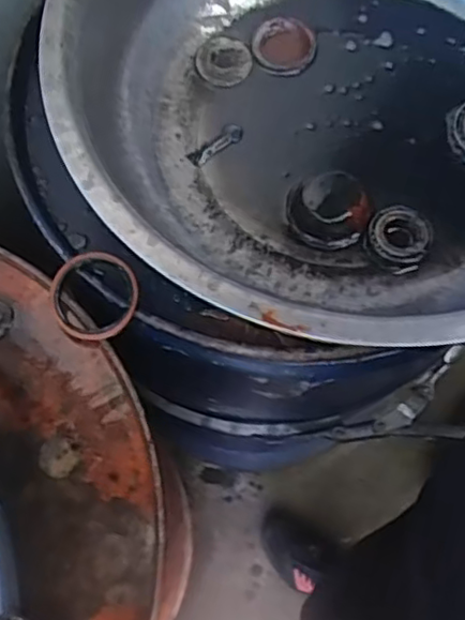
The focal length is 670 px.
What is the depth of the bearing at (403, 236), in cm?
58.7
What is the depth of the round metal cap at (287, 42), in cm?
66.8
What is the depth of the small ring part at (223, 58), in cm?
67.1
